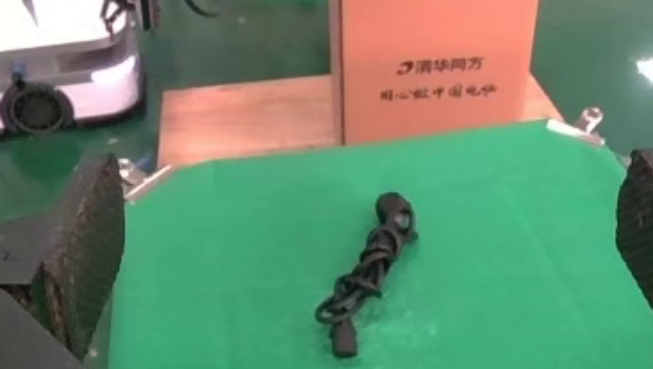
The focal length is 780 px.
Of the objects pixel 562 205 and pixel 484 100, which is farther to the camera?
pixel 484 100

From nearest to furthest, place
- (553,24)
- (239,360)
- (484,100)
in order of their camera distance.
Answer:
(239,360) < (484,100) < (553,24)

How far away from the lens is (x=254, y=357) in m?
0.706

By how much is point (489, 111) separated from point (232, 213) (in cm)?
99.6

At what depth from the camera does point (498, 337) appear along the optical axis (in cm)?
71.0

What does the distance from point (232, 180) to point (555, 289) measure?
1.249 ft

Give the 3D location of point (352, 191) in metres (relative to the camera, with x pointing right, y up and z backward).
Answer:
(0.029, -0.007, -0.889)

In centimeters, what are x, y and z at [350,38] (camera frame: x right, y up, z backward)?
(4.9, 30.2, -158.8)

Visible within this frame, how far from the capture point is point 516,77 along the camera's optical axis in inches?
66.03

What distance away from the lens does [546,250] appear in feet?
2.612

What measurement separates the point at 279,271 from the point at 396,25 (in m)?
0.906

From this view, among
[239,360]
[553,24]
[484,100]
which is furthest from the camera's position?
[553,24]

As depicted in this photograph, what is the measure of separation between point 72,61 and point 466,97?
1241 mm

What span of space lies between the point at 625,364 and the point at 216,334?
0.363m

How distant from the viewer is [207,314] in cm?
75.3

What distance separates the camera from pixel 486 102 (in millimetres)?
1713

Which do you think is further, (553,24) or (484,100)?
(553,24)

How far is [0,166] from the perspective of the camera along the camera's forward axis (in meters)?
2.259

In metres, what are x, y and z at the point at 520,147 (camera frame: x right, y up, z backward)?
(0.233, 0.046, -0.940)

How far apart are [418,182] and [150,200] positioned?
12.08 inches

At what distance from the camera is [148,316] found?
75.5cm

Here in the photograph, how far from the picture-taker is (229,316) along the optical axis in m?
0.748
